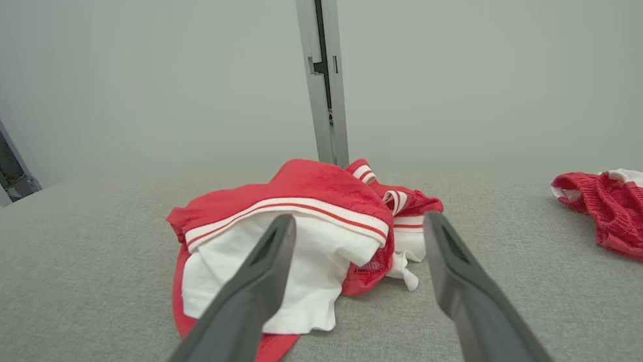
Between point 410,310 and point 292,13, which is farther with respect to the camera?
point 292,13

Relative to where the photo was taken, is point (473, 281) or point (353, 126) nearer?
point (473, 281)

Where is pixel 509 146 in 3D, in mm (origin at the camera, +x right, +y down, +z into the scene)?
(417, -77, 680)

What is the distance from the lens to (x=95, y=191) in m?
0.527

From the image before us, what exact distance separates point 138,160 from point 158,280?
2.459 ft

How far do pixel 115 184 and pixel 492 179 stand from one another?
0.578 m

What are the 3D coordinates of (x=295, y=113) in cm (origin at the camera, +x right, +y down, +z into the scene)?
(-5.8, -15.8, 76.9)

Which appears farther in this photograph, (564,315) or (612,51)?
(612,51)

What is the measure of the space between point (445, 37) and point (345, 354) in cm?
61.7

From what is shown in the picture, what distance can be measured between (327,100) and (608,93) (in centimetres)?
58.0

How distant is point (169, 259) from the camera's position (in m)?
0.325

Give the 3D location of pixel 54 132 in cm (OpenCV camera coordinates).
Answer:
(-76.3, -13.7, 96.6)

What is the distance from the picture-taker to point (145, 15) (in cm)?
75.0

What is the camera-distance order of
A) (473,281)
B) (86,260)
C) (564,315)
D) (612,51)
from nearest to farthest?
(473,281) → (564,315) → (86,260) → (612,51)

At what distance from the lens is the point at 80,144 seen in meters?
0.963

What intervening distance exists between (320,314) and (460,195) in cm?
23.8

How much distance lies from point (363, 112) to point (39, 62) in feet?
2.768

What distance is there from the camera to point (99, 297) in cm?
29.2

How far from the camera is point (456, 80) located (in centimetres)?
65.1

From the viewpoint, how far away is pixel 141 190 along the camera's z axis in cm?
49.7

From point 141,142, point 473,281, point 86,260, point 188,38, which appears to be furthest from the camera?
point 141,142

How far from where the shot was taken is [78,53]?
830mm

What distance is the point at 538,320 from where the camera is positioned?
210mm
